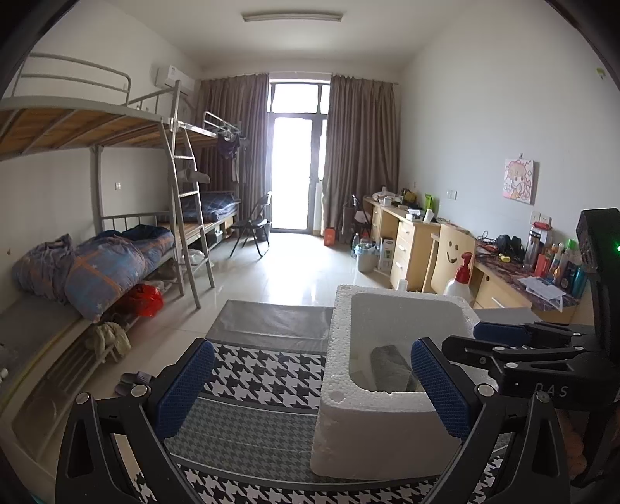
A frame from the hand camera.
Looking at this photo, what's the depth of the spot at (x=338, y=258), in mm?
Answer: Estimated at 3048mm.
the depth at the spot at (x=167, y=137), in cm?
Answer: It's about 142.1cm away.
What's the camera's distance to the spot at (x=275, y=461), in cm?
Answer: About 21.3cm.
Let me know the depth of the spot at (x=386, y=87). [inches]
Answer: Its depth is about 114.7in.
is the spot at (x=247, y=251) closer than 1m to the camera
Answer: No
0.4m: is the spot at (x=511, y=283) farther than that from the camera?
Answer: Yes
